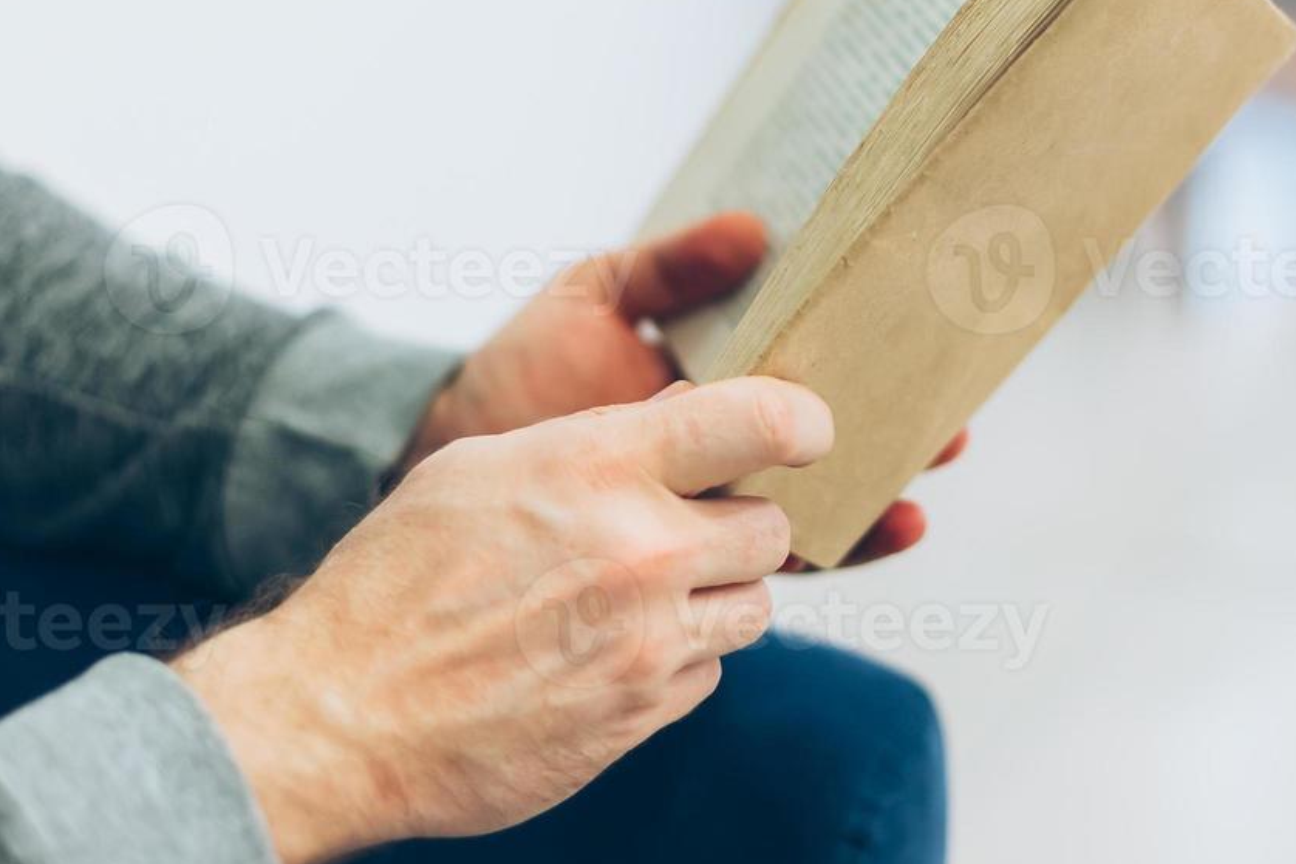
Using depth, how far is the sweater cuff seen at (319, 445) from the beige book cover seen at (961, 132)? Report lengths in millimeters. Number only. 265
